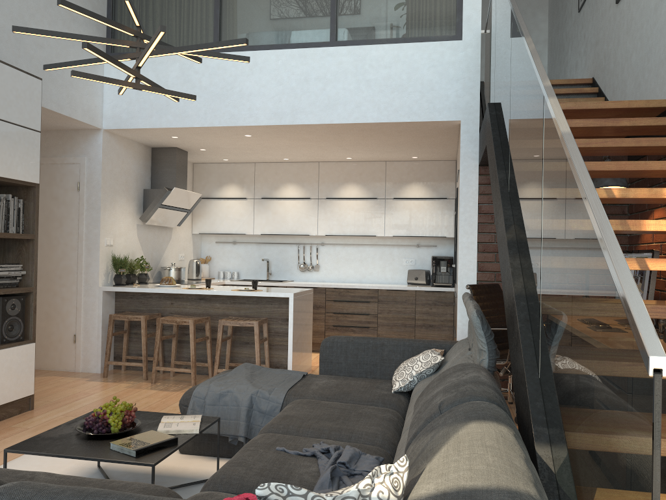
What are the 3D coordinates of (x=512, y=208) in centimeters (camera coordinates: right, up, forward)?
(86, 20, 275)

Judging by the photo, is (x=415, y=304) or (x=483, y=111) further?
(x=415, y=304)

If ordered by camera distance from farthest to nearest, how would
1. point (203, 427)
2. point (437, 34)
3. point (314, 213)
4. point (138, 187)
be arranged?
point (314, 213) → point (138, 187) → point (437, 34) → point (203, 427)

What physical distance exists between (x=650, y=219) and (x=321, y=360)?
262 centimetres

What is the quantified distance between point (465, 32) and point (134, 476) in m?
4.27

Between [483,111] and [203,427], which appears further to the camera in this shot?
[483,111]

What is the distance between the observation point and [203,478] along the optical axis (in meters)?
3.05

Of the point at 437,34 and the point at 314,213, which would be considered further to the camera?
the point at 314,213

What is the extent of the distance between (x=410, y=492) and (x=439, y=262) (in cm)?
568

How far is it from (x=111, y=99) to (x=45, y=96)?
861 millimetres

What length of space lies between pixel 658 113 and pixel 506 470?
141 inches

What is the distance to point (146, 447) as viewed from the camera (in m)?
2.45

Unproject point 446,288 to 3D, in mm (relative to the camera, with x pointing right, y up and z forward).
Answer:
(1337, -456, 6793)

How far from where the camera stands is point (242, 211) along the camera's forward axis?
7585 mm

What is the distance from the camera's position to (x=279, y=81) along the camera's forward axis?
210 inches

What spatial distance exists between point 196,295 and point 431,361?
3017 millimetres

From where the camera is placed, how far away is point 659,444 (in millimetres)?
851

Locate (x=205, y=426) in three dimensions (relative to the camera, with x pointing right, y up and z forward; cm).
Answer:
(-63, -87, 285)

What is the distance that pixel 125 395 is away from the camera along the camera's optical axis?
481cm

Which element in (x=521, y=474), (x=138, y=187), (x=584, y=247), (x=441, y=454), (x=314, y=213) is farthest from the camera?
(x=314, y=213)

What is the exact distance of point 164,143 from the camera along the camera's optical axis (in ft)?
20.9

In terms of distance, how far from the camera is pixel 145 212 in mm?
6303

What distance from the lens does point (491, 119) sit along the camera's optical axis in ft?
12.2
